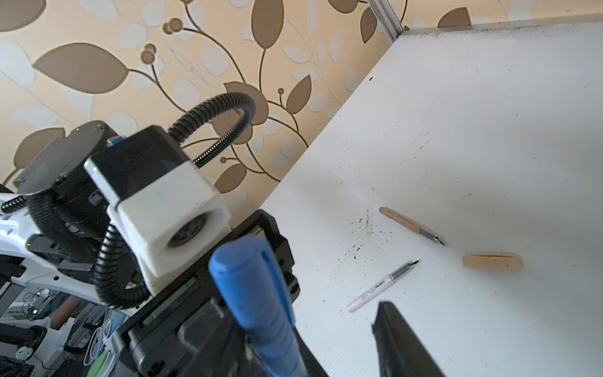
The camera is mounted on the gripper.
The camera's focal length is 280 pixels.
Input: what is distance of pixel (440, 274) to the camera
Output: 365 mm.
Input: what is distance of pixel (35, 12) to the camera
Output: 522 mm.
Input: what is distance of pixel (467, 28) to the camera
Output: 572 mm.
Input: what is distance of pixel (366, 192) to the camera
Output: 525 mm.
Input: what is distance of pixel (250, 27) to the camera
Output: 662 mm.
Input: what is distance of pixel (146, 202) to the camera
Output: 103 mm.
Input: Distance of pixel (146, 202) relative to pixel (35, 12)?
Output: 689 mm.
